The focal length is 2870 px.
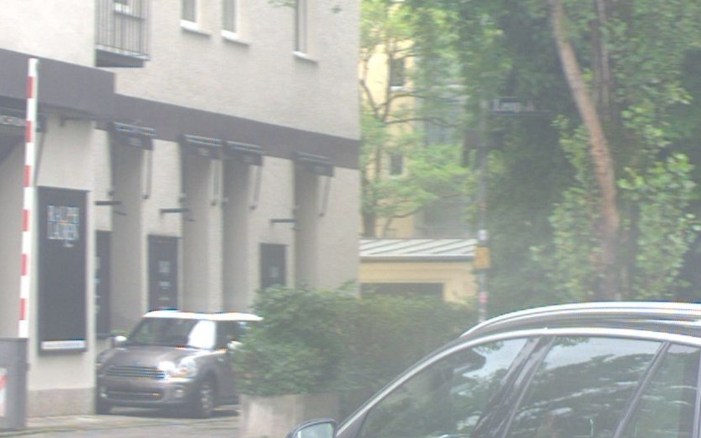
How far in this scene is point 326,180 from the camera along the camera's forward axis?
1942 inches

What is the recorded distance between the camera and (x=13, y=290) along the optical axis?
3530 centimetres

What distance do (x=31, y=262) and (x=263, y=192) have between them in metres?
11.0

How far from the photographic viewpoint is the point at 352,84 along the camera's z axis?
4956cm

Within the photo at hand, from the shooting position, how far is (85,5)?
119 feet

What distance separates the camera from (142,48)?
1596 inches

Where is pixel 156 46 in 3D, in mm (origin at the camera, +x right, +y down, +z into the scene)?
(-2779, -2460, 41086)

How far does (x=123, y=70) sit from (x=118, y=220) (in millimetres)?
1997

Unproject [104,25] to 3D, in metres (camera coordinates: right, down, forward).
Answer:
(-3.14, -2.46, 36.72)

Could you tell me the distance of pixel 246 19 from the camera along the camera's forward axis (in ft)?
146

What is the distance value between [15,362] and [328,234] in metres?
17.5

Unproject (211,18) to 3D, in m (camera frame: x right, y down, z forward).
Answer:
(-2.10, -2.99, 43.14)

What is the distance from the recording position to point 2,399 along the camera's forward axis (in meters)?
33.7

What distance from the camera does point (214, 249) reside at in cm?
4432

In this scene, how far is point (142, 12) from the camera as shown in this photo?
133 ft
